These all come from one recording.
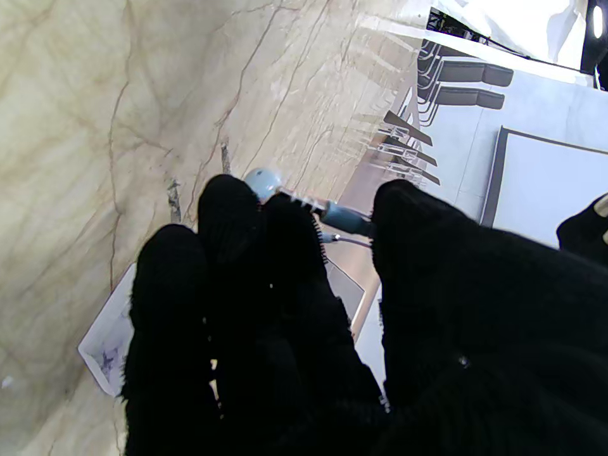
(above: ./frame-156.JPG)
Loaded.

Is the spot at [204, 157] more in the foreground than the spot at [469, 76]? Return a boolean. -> true
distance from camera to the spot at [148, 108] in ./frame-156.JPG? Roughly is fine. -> About 18 centimetres from the camera.
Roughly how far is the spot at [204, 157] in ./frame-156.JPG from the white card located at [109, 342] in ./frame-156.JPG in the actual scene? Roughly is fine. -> I get 12 centimetres.
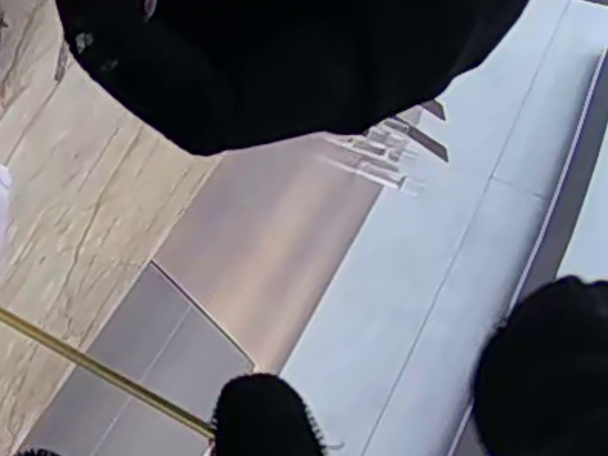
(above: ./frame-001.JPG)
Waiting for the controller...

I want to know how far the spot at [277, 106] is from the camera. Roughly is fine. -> Its depth is about 20 centimetres.
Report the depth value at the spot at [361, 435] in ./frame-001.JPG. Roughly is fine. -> About 69 centimetres.
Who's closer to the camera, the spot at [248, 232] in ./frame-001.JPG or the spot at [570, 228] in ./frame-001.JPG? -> Going with the spot at [248, 232] in ./frame-001.JPG.
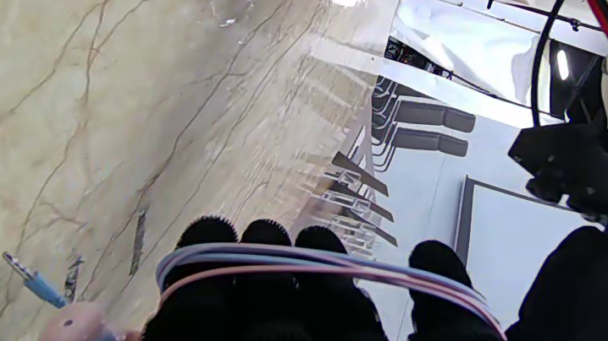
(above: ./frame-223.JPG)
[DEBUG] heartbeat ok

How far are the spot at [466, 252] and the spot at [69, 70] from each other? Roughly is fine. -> Roughly 86 centimetres.
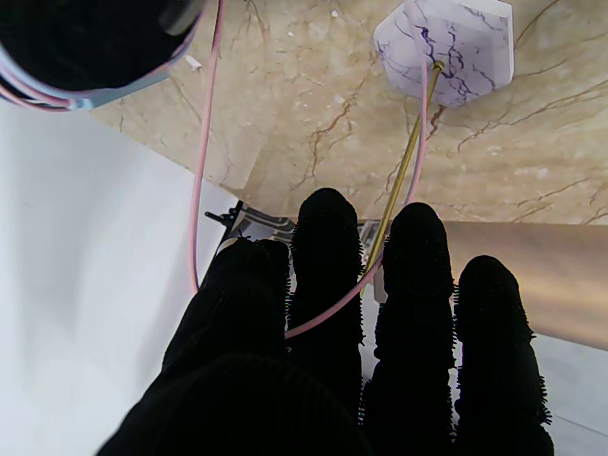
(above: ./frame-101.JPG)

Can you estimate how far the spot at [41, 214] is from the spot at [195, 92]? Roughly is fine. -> Close to 125 centimetres.
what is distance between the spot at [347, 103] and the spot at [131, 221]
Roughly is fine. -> It comes to 142 centimetres.
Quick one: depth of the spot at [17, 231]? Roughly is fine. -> 133 centimetres from the camera.
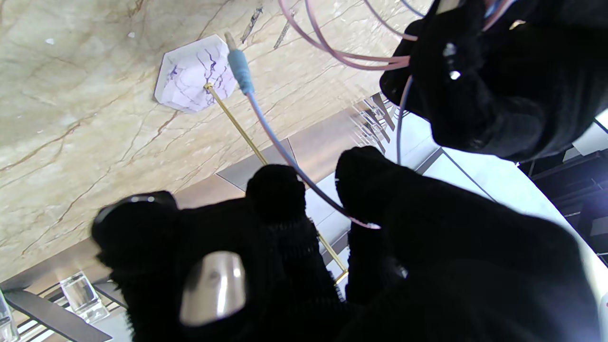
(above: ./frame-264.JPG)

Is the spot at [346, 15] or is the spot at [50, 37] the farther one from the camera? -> the spot at [346, 15]
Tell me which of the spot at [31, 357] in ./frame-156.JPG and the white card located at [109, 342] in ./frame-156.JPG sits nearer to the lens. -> The spot at [31, 357] in ./frame-156.JPG is the nearer one.
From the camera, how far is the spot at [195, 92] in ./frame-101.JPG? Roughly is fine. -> The camera is 46 centimetres from the spot at [195, 92] in ./frame-101.JPG.
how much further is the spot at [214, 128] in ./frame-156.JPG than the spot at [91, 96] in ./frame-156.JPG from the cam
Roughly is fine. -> That's about 8 centimetres.
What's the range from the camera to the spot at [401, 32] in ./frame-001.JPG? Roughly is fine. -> 20 centimetres.
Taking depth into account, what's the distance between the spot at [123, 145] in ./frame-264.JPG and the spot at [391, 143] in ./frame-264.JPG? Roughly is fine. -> They're about 83 centimetres apart.
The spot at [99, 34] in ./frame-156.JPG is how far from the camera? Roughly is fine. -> Its depth is about 15 centimetres.
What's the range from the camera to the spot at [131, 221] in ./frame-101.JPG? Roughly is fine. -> The depth is 154 centimetres.
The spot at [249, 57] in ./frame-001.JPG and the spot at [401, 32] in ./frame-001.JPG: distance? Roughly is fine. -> I'd say 3 centimetres.
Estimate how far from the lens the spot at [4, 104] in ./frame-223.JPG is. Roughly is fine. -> Estimated at 18 centimetres.
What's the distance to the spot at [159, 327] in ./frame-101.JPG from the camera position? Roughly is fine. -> 164 centimetres.
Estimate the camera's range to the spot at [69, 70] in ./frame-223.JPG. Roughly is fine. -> The spot at [69, 70] in ./frame-223.JPG sits about 20 centimetres away.
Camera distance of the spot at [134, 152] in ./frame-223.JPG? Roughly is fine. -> Approximately 27 centimetres.
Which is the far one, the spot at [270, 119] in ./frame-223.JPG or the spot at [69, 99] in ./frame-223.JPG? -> Probably the spot at [270, 119] in ./frame-223.JPG.
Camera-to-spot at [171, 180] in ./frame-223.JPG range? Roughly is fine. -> Approximately 32 centimetres.
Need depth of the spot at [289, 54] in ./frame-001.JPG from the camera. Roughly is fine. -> About 20 centimetres from the camera.
